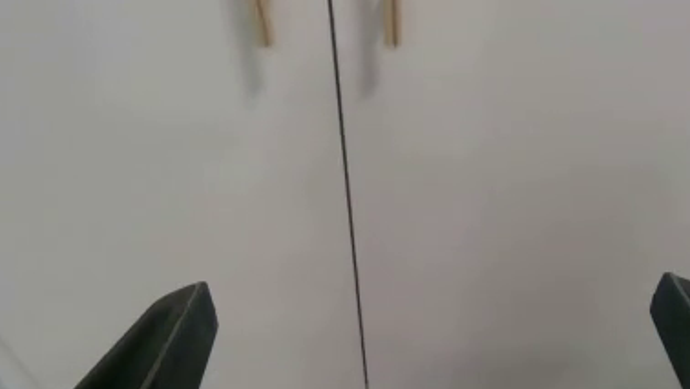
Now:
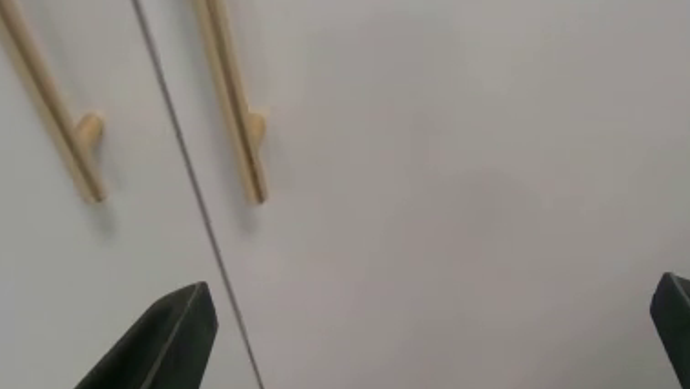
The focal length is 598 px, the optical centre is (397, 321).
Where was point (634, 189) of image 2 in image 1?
[649, 58]
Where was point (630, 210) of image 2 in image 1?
[645, 78]
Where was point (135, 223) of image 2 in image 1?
[276, 84]
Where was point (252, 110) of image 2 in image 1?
out of view
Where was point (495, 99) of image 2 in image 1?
out of view
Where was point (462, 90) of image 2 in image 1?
out of view
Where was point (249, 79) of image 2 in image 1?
out of view
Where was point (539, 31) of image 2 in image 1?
out of view
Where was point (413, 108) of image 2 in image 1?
out of view
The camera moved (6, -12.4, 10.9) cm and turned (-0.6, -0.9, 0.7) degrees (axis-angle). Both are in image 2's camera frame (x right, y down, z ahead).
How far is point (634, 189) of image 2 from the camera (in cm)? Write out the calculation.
Same point in image 1: (649, 58)
Lens distortion: small
Corrected for the turn = (649, 58) rotated by (0.6, 0.9, -0.7) degrees = (658, 46)
Shift in y = 46 − 189 = -143 px
Pixels from centre = 46 − 321 = -275 px
Depth = (focal length × move down − pixels from centre × move ahead) / shift = (598 × (-12.4) − (-275) × 10.9) / (-143) = (-7415.2 − (-2997.5)) / (-143) = -4417.7 / (-143) = 30.9 cm
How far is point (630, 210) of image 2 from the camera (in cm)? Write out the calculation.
Same point in image 1: (645, 78)
Lens distortion: small
Corrected for the turn = (645, 78) rotated by (0.6, 0.9, -0.7) degrees = (654, 66)
Shift in y = 66 − 210 = -144 px
Pixels from centre = 66 − 321 = -255 px
Depth = (focal length × move down − pixels from centre × move ahead) / shift = (598 × (-12.4) − (-255) × 10.9) / (-144) = (-7415.2 − (-2779.5)) / (-144) = -4635.7 / (-144) = 32.2 cm
